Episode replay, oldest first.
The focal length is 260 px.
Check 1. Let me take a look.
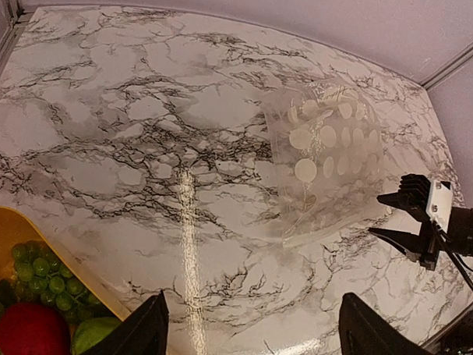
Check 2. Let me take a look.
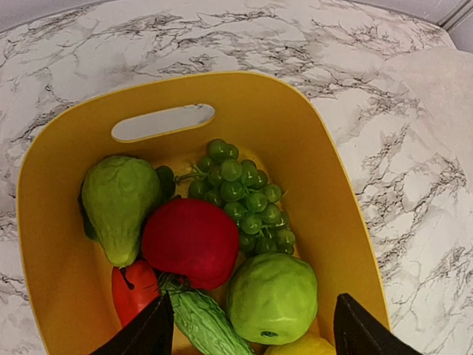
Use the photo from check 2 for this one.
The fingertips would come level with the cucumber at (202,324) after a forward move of 0.057 meters.
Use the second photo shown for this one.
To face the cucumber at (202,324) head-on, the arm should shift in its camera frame down.
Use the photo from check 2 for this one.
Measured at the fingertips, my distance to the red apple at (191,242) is 0.091 meters.
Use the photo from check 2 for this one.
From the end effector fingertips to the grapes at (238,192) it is 0.133 meters.
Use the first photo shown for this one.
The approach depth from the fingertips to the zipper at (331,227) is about 0.260 meters.
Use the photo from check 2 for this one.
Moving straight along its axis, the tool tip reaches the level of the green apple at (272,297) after 0.060 meters.
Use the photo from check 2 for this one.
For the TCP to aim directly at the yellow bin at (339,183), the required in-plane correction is 0.059 meters right and 0.009 meters up.
